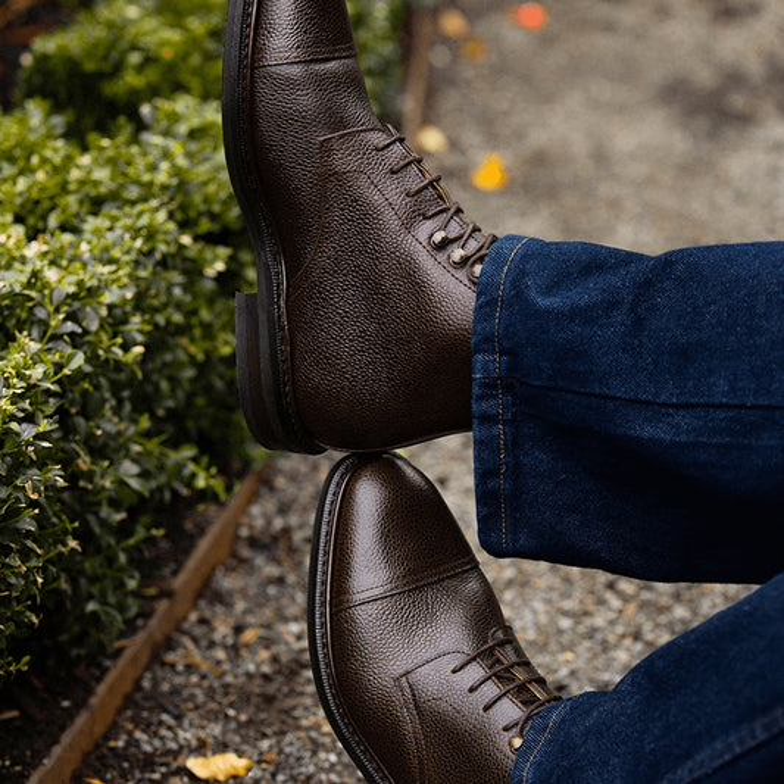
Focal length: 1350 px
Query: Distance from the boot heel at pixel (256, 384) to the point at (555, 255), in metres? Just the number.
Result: 0.200
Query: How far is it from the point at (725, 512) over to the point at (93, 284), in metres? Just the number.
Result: 0.380
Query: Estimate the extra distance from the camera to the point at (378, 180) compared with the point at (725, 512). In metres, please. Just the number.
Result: 0.111
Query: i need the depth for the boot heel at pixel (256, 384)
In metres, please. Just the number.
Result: 0.803
